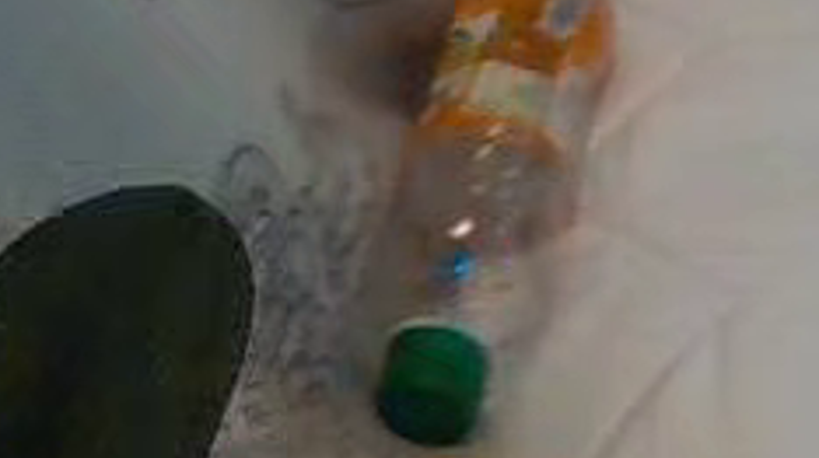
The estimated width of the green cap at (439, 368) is 2.8 cm.
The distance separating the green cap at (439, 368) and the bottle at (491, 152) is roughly 7.9 cm.
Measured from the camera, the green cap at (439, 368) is 38.7 cm away.
